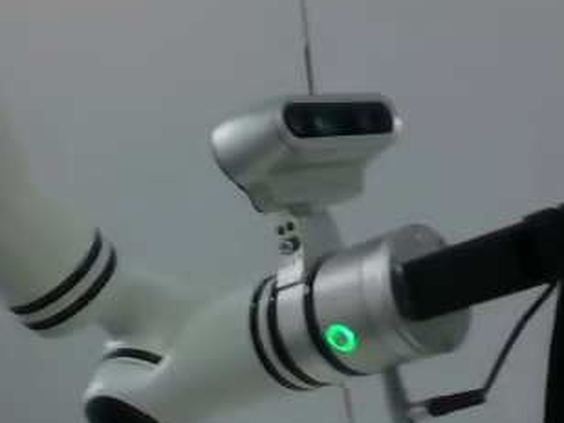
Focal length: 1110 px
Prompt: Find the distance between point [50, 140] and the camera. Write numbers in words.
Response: eight hundred thirty-two millimetres

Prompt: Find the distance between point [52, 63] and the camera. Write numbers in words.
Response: eight hundred thirty-two millimetres

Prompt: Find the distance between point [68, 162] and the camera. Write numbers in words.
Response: eight hundred thirty-three millimetres

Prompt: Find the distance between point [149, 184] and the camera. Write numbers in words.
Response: eight hundred thirty-eight millimetres

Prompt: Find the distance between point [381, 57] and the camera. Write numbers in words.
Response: eight hundred fifty-two millimetres

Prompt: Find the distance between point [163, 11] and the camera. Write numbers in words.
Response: eight hundred thirty-eight millimetres

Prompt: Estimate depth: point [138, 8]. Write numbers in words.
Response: eight hundred thirty-seven millimetres

